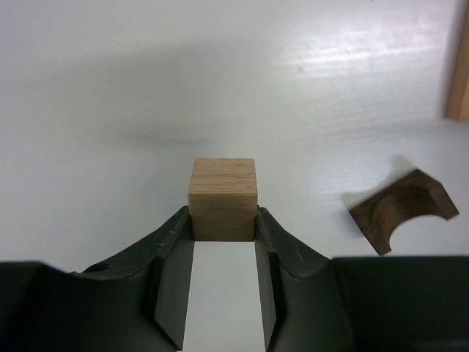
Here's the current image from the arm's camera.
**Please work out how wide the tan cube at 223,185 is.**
Somewhere near 3.0 cm.

